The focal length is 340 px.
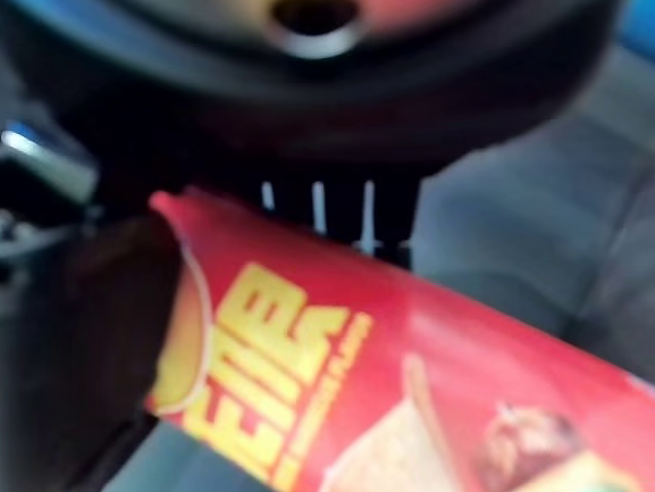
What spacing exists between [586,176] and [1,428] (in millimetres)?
311

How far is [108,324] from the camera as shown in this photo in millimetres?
68

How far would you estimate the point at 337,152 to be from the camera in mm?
62

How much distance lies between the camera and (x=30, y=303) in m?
0.056

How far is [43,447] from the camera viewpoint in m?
0.065

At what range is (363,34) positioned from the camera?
46mm

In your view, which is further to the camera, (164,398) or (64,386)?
(164,398)

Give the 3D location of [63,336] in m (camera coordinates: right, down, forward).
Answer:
(-0.047, 0.016, 0.061)

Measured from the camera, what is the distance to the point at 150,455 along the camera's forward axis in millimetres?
222

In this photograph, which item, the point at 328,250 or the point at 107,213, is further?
the point at 328,250

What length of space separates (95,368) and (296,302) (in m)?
0.042

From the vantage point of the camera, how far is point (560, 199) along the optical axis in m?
0.241

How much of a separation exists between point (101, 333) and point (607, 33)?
0.099 metres

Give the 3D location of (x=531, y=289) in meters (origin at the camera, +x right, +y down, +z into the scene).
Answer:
(0.138, 0.029, 0.230)

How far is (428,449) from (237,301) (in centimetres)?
5.3

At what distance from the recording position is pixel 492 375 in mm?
71

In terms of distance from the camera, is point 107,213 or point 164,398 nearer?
point 107,213

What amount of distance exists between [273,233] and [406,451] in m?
0.058

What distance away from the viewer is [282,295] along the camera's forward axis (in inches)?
3.14

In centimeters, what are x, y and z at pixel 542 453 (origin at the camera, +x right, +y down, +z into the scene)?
(4.3, 4.2, 6.7)
